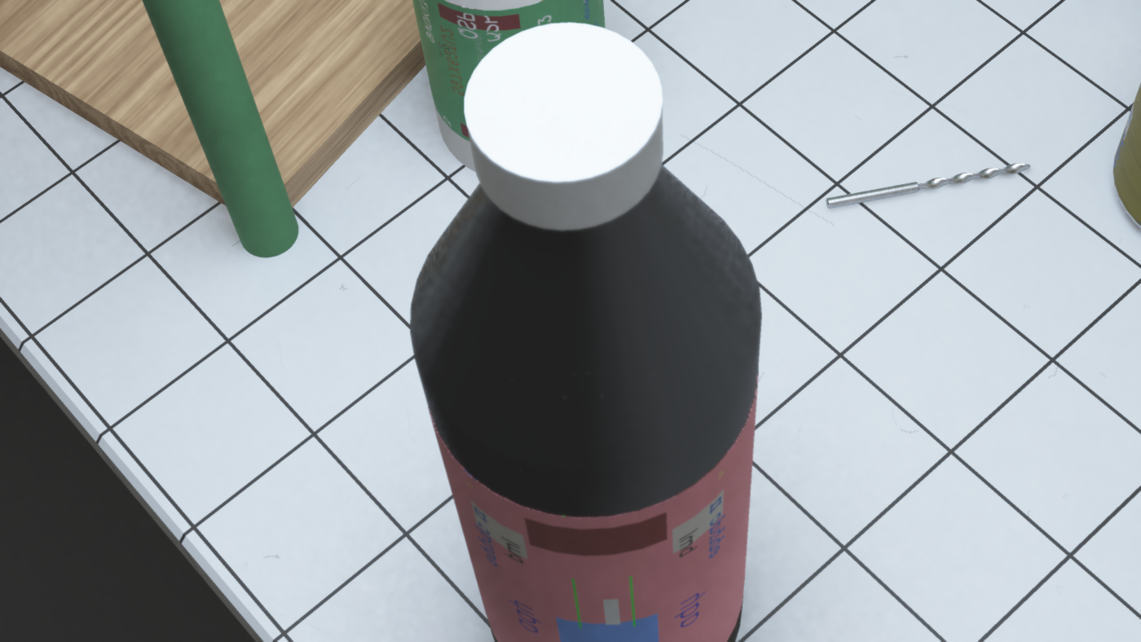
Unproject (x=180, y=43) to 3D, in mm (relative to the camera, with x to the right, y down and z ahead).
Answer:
(-93, -66, 417)

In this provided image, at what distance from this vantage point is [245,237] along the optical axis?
492mm

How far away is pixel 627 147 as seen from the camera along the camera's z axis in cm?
25.9

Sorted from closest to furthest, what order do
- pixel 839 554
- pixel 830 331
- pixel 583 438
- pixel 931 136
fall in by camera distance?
pixel 583 438 → pixel 839 554 → pixel 830 331 → pixel 931 136

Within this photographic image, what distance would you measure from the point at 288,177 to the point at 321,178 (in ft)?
0.051

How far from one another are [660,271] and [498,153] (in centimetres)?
4.0

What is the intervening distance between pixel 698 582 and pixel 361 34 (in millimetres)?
231

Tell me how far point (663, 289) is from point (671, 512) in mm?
56

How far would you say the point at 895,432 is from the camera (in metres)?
0.459

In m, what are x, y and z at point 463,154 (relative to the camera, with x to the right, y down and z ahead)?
(-0.031, -0.048, 0.506)

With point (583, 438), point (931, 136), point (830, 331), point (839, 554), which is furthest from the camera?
point (931, 136)

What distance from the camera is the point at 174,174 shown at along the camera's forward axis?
20.32 inches

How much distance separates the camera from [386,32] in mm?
523

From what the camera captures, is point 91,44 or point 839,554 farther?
point 91,44

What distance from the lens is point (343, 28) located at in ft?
1.723

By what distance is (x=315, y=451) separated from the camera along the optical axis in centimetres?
46.7

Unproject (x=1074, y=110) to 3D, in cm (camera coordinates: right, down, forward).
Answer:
(14.7, -6.1, 50.8)

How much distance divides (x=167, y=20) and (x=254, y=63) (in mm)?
110

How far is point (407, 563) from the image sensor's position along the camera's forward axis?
0.449m

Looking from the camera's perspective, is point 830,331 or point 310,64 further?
point 310,64

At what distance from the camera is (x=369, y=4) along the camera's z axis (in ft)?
1.737

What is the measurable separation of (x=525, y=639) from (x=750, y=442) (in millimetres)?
81
